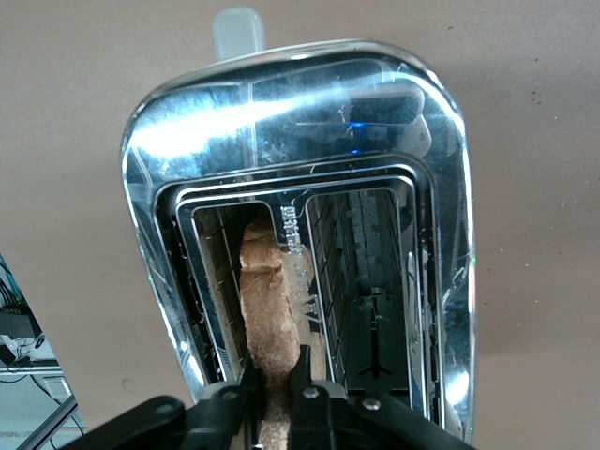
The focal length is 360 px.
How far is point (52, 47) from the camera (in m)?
0.326
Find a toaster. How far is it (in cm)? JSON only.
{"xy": [334, 140], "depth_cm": 13.5}
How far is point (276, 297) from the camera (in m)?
0.141
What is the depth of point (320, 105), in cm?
13.2
